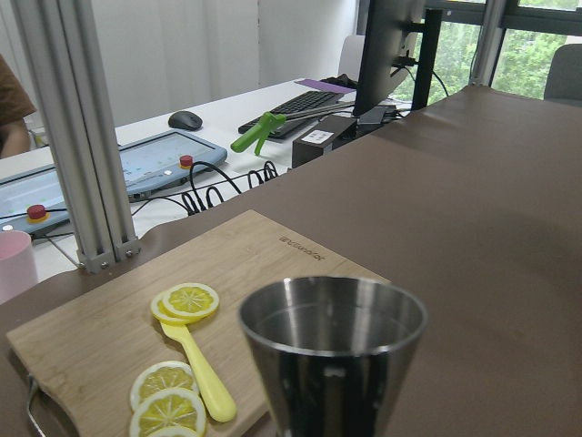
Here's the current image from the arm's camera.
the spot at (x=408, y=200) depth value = 69.1 cm
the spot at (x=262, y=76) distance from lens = 239.7 cm
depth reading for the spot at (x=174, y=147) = 104.0 cm
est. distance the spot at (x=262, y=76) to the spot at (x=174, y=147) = 150.4 cm
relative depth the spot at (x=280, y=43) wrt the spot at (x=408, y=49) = 124.6 cm
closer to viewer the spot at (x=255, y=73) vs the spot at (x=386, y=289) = the spot at (x=386, y=289)
